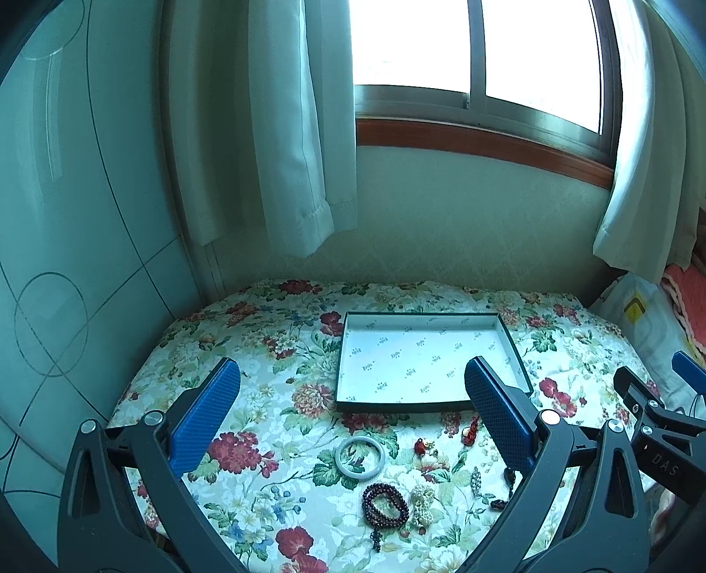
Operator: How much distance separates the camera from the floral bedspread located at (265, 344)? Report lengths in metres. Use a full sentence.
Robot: The floral bedspread located at (265, 344) sits 0.522m from the camera.
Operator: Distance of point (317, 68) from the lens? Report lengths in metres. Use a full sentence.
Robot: Seen from the camera, point (317, 68) lies at a depth of 0.403m.
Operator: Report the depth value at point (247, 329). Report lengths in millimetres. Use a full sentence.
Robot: Along the camera's viewing axis, point (247, 329) is 557mm out.
